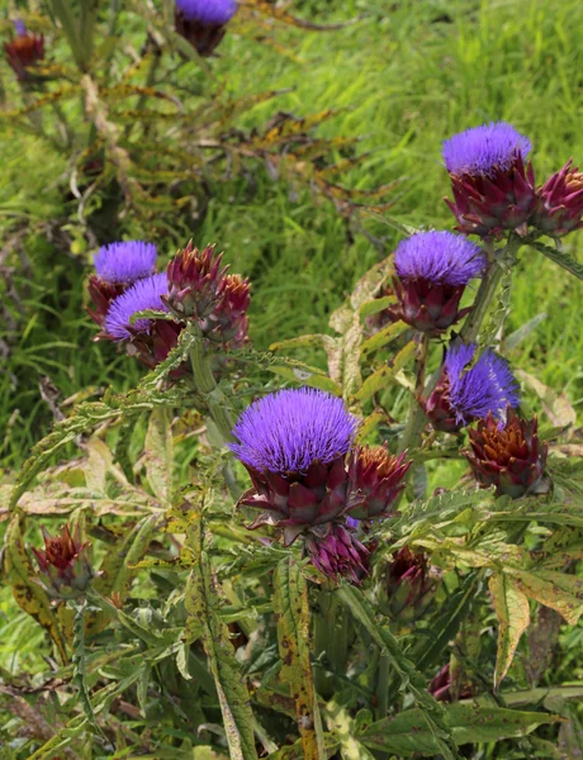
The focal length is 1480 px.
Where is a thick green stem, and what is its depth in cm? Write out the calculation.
Location: (330, 641)
Edge pixels: (328, 698), (330, 588)
Size in the image = √((330 - 328)² + (698 - 588)²) = 110 px
Real size ≈ 7.2 cm
Depth = focal length × real size / size in the image = 1480 × 7.2 / 110 = 96.9 cm
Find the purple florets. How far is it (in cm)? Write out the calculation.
Location: (293, 431)
Edge pixels: (230, 445), (356, 419)
Size in the image = √((356 - 230)² + (445 - 419)²) = 129 px
Real size ≈ 6.9 cm
Depth = focal length × real size / size in the image = 1480 × 6.9 / 129 = 79.2 cm
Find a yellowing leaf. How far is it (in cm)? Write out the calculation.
Location: (507, 621)
Edge pixels: (496, 688), (508, 578)
Size in the image = √((508 - 496)² + (688 - 578)²) = 111 px
Real size ≈ 6.5 cm
Depth = focal length × real size / size in the image = 1480 × 6.5 / 111 = 86.7 cm
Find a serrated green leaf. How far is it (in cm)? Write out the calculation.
Location: (218, 647)
Edge pixels: (193, 503), (246, 759)
Size in the image = √((246 - 193)² + (759 - 503)²) = 261 px
Real size ≈ 13.9 cm
Depth = focal length × real size / size in the image = 1480 × 13.9 / 261 = 78.8 cm
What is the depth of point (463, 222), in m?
0.94
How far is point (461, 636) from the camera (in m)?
0.98
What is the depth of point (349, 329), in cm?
102.1
